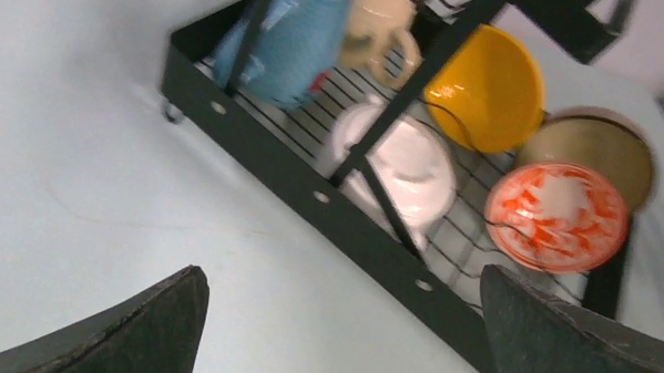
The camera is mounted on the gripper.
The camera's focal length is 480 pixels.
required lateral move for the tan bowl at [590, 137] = Right.
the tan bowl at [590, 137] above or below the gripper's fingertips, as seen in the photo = Above.
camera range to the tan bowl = 0.432 m.
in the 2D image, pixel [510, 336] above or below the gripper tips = Below.
